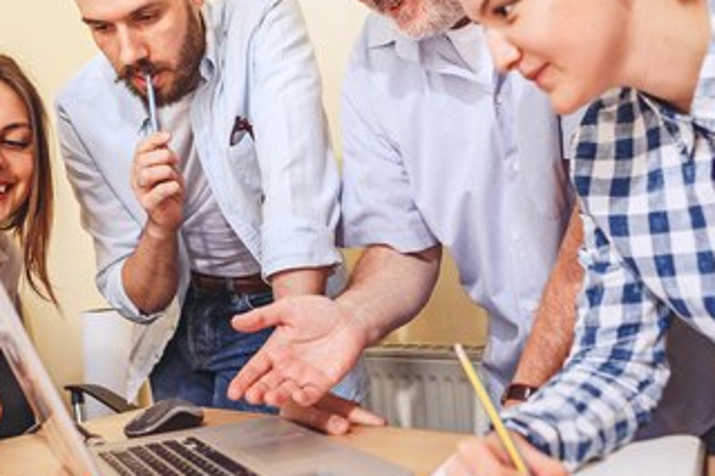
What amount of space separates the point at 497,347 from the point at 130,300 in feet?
2.26

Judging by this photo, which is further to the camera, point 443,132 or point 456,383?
point 456,383

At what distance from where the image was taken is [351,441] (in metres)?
1.17

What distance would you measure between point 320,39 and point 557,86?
4.70ft

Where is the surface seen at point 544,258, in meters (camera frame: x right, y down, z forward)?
(0.29, 0.03, 1.50)

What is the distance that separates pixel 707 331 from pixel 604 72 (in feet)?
0.98

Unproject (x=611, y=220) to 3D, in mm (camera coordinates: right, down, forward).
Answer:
(281, -20, 1070)

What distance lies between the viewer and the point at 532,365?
1332 millimetres

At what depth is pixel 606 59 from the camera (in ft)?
3.20

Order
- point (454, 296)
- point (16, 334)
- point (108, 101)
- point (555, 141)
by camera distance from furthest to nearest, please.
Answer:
point (454, 296) > point (108, 101) > point (555, 141) > point (16, 334)

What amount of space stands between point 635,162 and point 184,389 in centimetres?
117

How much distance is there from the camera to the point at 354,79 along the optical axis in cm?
163

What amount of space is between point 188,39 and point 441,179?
22.1 inches

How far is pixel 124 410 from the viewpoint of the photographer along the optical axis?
4.87 feet

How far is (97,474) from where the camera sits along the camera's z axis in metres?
0.89

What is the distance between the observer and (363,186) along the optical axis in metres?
1.58

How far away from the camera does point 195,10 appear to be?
179 cm

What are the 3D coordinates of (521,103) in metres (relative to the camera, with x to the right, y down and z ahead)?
(0.25, -0.21, 1.47)

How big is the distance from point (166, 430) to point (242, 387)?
0.12 meters

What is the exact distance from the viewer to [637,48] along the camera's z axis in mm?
989

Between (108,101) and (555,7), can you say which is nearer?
(555,7)

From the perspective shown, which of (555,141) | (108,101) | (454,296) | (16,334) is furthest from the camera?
(454,296)

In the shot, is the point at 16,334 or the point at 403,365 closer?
the point at 16,334
